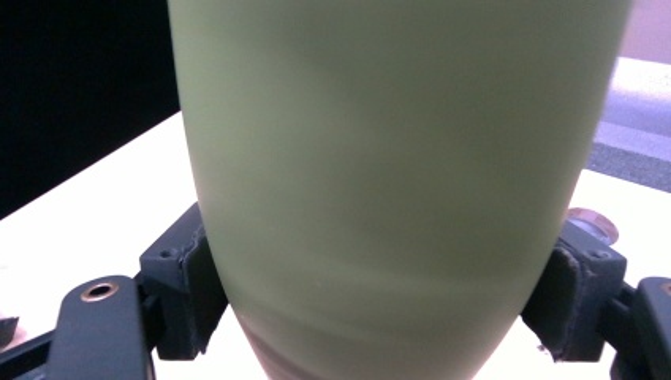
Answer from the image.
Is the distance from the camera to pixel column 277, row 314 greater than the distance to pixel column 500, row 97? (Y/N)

Y.

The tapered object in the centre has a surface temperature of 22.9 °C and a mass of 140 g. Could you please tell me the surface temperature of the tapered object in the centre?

The surface temperature of the tapered object is 22.9 °C.

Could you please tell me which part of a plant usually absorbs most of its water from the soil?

The roots usually absorb most of a plant's water from the soil.

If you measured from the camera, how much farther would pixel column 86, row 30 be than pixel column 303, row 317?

Roughly 744 millimetres.

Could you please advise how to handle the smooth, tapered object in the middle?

Grip it gently and evenly from both sides.

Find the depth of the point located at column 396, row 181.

Roughly 45 millimetres.

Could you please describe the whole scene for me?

A smooth, dull green object that narrows toward the bottom fills the middle of the view, with black gripper parts on either side of it. Behind it is a bright white surface, with a dark area at the upper left and a purplish-grey area at the upper right.

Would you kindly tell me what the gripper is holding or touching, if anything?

The gripper appears to be holding a smooth, dull green, tapered object between its black fingers.

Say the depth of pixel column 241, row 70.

Roughly 43 millimetres.

